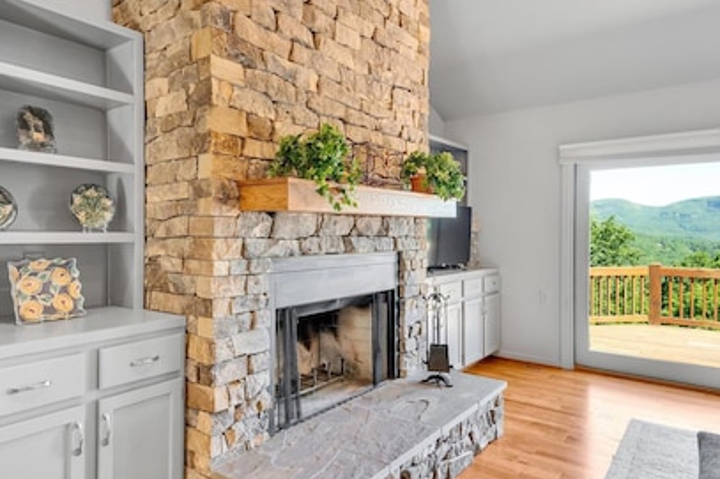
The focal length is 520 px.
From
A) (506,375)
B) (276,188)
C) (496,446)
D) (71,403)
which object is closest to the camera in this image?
(71,403)

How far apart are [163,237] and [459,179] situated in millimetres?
1851

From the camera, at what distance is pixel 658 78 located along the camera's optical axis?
433 cm

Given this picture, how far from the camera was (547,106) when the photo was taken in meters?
4.98

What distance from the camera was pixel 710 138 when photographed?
423 cm

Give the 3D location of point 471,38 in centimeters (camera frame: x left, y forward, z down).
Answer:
(-92, 441, -169)

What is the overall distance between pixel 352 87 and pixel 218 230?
50.1 inches

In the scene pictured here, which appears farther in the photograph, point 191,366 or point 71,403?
point 191,366

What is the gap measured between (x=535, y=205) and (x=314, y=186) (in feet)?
11.2

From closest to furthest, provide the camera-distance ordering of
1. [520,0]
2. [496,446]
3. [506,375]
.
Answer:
[496,446] < [520,0] < [506,375]

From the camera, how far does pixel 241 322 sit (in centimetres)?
221

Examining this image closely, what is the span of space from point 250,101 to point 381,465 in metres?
1.64

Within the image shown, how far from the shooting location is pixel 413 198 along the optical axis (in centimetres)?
297

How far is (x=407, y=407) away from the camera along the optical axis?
2797 millimetres

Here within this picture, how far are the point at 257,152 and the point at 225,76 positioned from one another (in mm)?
349

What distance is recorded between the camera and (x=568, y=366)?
490 cm

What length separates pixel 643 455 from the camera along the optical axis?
3.07m

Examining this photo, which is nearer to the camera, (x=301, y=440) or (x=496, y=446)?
(x=301, y=440)

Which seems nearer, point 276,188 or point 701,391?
point 276,188

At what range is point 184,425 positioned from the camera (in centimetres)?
217

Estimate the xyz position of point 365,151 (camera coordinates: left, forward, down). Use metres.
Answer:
(-0.02, 3.01, -0.51)

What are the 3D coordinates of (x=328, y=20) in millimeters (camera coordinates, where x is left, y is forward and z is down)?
(173, 2709, -1152)

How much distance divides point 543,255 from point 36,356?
4.37 m
